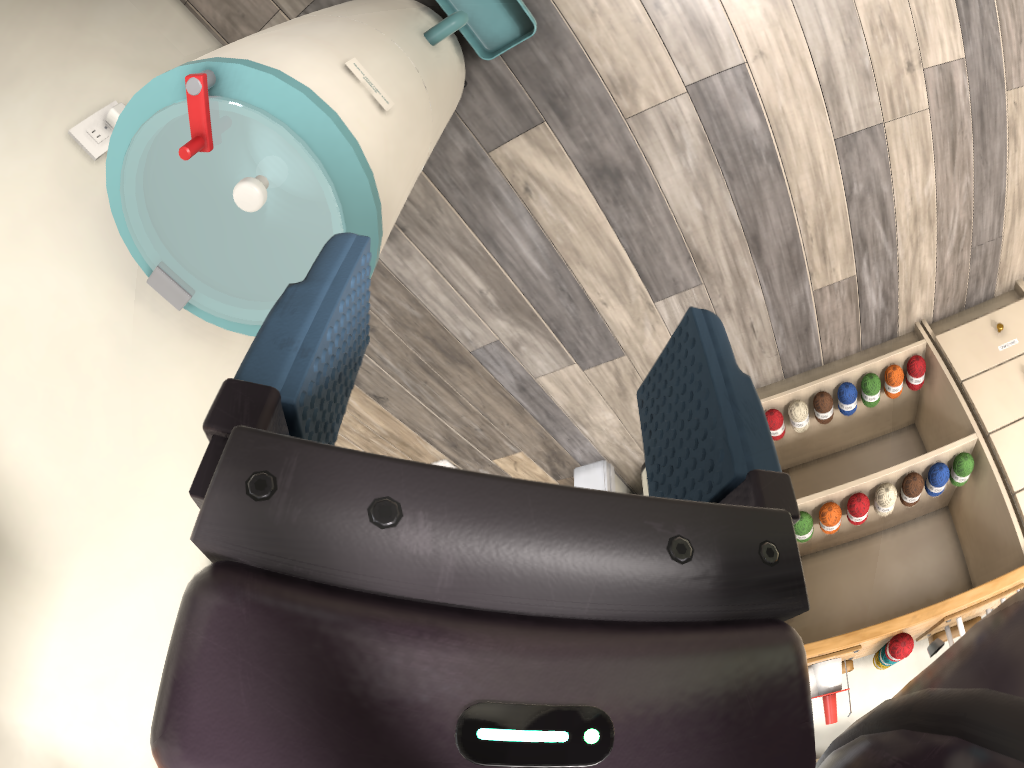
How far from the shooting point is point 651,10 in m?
0.69

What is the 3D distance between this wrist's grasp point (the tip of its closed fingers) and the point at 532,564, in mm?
80

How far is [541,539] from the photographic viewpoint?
64 mm

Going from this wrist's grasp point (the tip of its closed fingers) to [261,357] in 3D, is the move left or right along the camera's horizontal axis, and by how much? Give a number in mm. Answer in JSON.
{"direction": "left", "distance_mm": 48}

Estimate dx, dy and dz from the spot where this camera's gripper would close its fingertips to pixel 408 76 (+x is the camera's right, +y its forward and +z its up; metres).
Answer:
(-0.132, 0.382, 0.367)

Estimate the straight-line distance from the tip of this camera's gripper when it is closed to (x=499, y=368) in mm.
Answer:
1355

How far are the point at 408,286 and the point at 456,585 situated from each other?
4.147ft

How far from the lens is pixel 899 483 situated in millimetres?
1061

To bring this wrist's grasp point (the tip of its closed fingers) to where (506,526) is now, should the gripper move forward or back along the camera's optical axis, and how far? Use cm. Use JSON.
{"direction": "back", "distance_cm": 6.6}

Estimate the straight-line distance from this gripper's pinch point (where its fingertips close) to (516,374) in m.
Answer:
1.37

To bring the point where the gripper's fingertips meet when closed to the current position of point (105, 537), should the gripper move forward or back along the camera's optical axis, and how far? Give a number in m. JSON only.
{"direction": "forward", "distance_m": 0.268}

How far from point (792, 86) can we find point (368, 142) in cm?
89.5

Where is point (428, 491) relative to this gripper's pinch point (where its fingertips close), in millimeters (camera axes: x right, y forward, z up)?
(-14, -65, -32)

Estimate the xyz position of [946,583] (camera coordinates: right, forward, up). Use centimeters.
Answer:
(145.2, 105.8, -66.7)

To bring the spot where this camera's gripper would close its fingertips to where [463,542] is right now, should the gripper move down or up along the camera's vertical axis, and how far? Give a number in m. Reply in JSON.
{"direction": "down", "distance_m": 0.038}

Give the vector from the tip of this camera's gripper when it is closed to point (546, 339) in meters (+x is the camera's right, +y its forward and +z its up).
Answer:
(0.096, 1.249, 0.110)

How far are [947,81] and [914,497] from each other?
1.08m

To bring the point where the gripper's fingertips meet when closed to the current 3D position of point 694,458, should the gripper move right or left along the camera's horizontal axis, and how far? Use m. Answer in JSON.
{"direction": "right", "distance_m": 0.040}

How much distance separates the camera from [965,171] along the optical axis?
30.71 inches

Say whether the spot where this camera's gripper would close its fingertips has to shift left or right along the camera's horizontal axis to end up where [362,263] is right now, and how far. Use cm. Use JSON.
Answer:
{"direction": "left", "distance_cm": 3.7}
